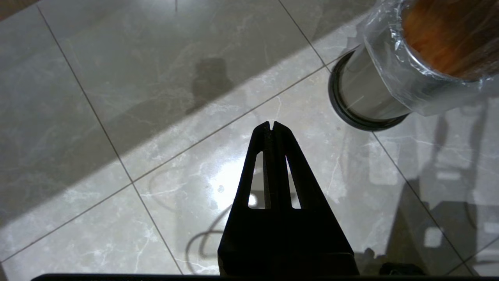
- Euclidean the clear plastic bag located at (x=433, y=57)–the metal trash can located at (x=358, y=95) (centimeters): 16.1
